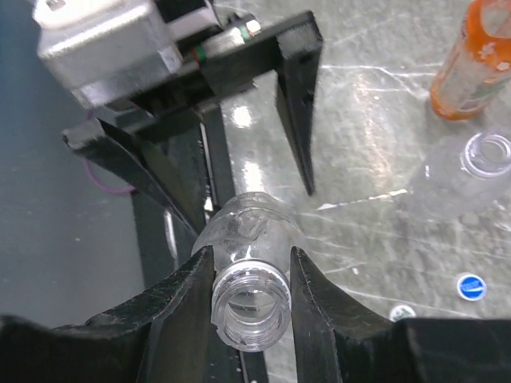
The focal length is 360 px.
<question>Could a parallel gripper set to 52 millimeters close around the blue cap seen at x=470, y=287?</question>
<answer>yes</answer>
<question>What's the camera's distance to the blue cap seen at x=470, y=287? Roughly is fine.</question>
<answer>That's 395 millimeters.</answer>
